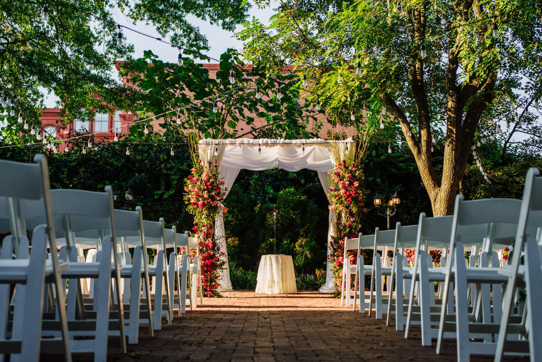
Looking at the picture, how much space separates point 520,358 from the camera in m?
2.41

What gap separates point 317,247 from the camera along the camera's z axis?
35.2 ft

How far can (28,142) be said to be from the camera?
35.5 feet

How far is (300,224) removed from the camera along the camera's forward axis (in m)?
10.8

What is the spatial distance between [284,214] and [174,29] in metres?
4.71

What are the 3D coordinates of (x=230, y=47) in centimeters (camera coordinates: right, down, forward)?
(-121, -404, 1491)

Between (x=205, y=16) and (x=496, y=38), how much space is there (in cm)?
637

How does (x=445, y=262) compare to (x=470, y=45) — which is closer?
(x=445, y=262)

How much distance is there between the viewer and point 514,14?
6.69 m

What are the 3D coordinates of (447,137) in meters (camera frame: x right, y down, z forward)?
(2.90, -0.71, 7.98)

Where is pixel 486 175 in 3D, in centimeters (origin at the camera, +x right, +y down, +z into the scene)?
(462, -12, 1041)

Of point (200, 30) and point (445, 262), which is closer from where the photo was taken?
point (445, 262)

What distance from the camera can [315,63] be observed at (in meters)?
9.70

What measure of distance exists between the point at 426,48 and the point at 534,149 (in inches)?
223

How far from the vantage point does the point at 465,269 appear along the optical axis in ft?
7.26

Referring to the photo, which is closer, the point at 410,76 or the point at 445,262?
the point at 445,262

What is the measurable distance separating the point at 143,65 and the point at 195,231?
19.9 feet

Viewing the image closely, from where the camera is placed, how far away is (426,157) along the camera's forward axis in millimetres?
8204

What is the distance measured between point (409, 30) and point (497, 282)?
661 centimetres

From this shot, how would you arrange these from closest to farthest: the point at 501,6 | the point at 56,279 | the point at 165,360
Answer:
the point at 56,279, the point at 165,360, the point at 501,6

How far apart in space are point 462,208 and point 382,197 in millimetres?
8266

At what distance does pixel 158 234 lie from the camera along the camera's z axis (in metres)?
3.98

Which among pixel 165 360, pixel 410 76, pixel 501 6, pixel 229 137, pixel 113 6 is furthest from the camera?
pixel 229 137
